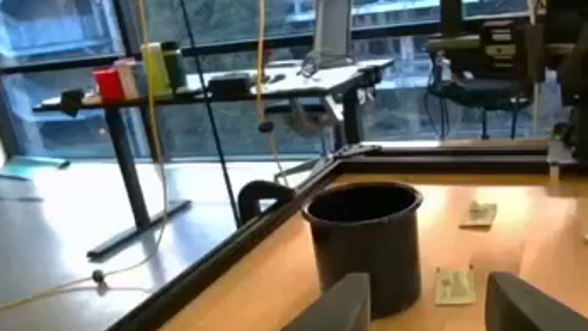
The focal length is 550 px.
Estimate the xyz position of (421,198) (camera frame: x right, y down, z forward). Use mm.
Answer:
(105, 27, 440)

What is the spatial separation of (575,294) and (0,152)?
14.996 feet

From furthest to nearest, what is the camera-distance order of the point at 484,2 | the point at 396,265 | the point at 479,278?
the point at 484,2, the point at 479,278, the point at 396,265

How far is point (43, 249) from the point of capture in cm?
295.3

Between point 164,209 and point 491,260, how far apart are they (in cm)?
283.2

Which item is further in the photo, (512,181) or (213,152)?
(213,152)

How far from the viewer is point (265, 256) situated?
60.7 centimetres

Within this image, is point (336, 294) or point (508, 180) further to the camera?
point (508, 180)

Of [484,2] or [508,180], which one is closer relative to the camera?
[508,180]

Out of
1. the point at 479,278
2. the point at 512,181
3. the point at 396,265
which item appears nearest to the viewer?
the point at 396,265

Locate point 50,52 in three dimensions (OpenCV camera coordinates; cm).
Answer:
(-165.2, -76.9, 407.5)

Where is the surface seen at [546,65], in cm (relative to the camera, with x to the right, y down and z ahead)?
(25.7, -10.2, 54.0)

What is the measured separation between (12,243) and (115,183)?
93.6 cm

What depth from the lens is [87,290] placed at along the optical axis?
2.398m

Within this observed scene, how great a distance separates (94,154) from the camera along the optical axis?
4.243 m

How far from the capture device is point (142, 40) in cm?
362.1

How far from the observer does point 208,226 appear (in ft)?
9.534

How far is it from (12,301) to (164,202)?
3.312ft

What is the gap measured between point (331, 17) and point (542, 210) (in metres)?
2.399

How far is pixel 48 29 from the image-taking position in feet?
13.212

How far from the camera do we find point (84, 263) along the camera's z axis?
2.690 metres

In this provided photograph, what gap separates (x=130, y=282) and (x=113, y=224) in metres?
0.812

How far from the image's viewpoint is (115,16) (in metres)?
3.756
